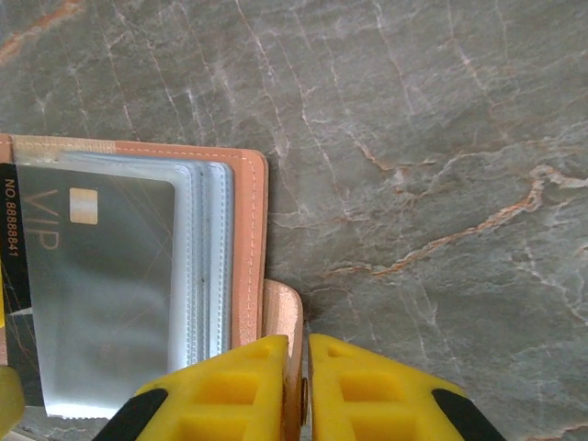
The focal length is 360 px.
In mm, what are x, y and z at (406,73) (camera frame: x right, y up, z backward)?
(28, 38, -94)

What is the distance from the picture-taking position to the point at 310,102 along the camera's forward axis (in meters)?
0.103

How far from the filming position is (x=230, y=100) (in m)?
0.111

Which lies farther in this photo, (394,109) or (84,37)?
(84,37)

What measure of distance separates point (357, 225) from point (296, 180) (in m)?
0.023

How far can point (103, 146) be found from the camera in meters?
0.127

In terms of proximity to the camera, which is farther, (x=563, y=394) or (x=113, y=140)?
(x=113, y=140)

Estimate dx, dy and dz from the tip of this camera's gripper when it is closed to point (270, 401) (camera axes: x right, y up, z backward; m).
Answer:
(-0.005, 0.004, 0.033)

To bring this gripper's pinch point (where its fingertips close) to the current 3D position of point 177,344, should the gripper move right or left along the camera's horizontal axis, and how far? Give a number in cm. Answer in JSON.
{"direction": "left", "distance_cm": 4.0}

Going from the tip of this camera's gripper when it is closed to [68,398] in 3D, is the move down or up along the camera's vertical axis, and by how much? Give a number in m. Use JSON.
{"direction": "down", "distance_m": 0.030}

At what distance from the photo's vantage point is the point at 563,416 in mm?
96

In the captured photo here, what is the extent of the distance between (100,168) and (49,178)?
0.017 meters

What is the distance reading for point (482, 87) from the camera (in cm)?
8.8

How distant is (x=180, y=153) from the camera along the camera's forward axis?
0.117 meters

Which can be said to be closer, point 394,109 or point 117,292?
point 394,109

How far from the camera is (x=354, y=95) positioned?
3.90 inches

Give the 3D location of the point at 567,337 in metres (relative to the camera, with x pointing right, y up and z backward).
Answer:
(0.070, -0.031, -0.092)

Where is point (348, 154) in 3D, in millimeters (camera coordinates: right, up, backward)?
(15, 18, -102)

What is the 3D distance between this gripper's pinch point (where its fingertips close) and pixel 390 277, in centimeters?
3.4

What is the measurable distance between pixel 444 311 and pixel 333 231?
0.127ft

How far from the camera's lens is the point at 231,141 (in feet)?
0.373

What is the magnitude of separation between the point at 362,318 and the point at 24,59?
157 millimetres

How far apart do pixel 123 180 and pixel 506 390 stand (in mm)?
128

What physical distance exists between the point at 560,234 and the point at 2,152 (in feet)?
0.597

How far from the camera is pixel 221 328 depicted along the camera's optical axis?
117mm
